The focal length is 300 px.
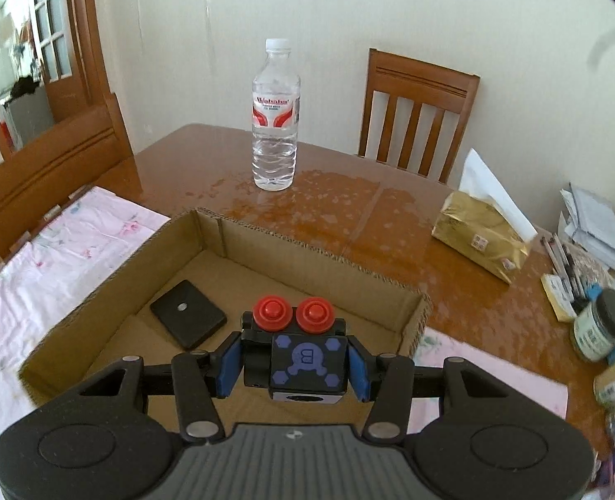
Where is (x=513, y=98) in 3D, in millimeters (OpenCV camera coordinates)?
(701, -523, 779)

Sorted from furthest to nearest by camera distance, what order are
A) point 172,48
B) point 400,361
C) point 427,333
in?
point 172,48 → point 427,333 → point 400,361

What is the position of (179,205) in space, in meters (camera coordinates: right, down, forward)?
(-0.186, -0.066, 0.418)

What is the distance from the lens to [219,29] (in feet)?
3.44

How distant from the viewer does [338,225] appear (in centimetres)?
39.9

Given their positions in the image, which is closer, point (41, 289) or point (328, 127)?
point (41, 289)

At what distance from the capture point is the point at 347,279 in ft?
0.86

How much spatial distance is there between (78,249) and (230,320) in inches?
10.38

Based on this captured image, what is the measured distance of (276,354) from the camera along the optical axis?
0.371 feet

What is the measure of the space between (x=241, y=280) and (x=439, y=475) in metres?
0.29

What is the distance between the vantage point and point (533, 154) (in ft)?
2.81

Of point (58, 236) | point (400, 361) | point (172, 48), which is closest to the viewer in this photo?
point (400, 361)

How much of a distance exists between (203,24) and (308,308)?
57.94 inches

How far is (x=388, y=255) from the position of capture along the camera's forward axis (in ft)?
1.20

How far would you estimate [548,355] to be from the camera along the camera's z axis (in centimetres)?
26.4

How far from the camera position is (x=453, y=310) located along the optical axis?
0.31 m

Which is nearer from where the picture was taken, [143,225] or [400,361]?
[400,361]

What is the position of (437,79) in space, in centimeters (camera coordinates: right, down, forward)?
(43.3, -56.7, 83.9)

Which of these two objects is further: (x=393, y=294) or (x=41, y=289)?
(x=41, y=289)

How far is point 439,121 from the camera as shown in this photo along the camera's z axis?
0.92 m

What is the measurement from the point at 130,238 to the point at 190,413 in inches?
14.51

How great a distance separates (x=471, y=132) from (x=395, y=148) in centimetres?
29.9

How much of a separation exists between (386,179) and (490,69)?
0.74 m
